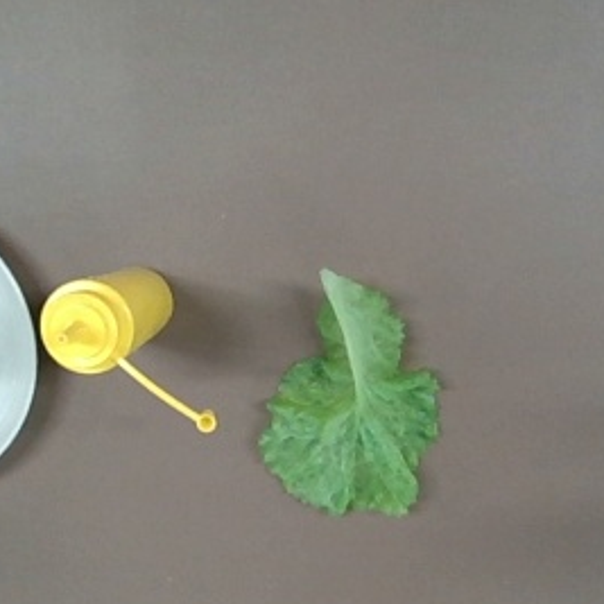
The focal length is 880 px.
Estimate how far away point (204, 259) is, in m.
0.570
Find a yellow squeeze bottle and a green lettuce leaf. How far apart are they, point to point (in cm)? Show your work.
Yellow squeeze bottle: at (98, 320), depth ≈ 42.9 cm
Green lettuce leaf: at (349, 437), depth ≈ 57.5 cm
Gap in the image plane ≈ 14.5 cm
Depth gap = 57.5 - 42.9 = 14.6 cm
Straight-line distance = sqrt(gap in the image plane^2 + depth gap^2) = sqrt(14.5^2 + 14.6^2) = 20.6 cm
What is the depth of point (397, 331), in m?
0.561
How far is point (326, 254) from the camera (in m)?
0.568
